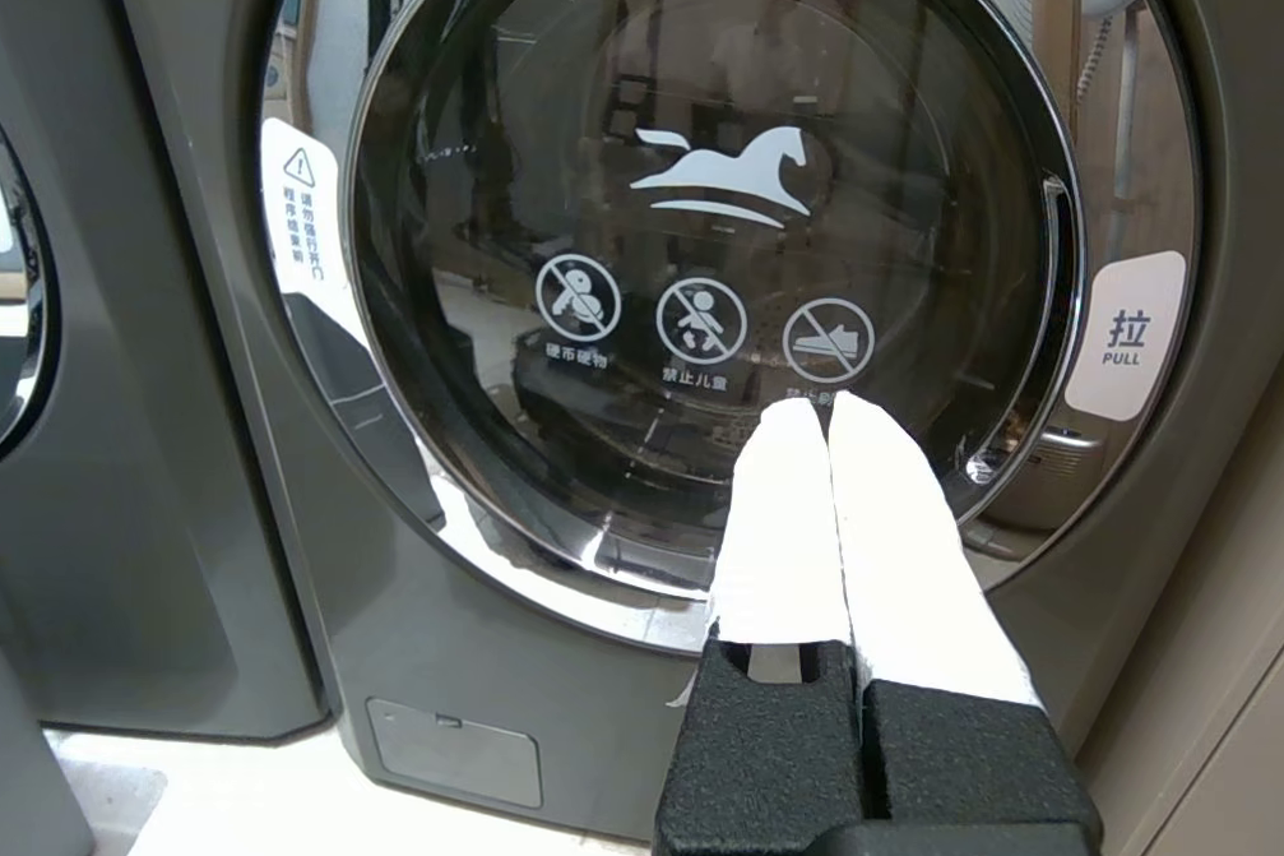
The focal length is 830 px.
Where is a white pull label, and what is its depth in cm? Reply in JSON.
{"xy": [1136, 302], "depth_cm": 44.6}
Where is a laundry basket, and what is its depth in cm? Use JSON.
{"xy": [14, 832], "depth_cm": 63.6}
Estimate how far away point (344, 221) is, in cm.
47.2
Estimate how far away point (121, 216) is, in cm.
53.9
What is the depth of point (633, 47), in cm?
41.7
